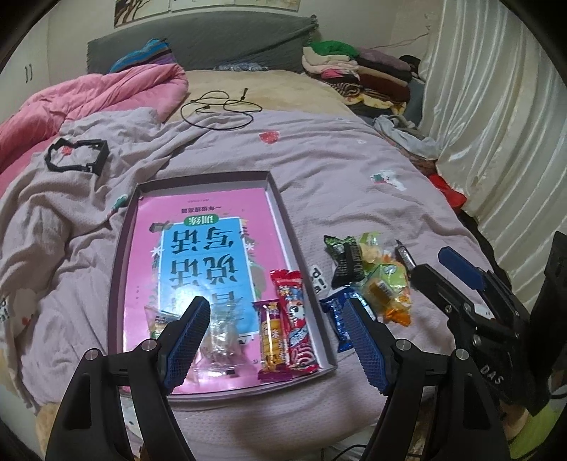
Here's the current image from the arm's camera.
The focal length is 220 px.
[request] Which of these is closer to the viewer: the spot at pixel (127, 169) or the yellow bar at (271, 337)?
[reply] The yellow bar at (271, 337) is the nearer one.
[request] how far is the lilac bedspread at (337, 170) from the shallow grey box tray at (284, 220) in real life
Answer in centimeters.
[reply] Close to 21.1 cm.
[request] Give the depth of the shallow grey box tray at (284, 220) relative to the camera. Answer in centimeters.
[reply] Roughly 30.0 cm.
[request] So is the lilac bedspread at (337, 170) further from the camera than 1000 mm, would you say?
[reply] No
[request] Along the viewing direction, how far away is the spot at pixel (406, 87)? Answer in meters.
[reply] 1.251 m, roughly.
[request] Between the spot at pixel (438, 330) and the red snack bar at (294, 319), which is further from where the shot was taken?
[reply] Looks like the spot at pixel (438, 330).
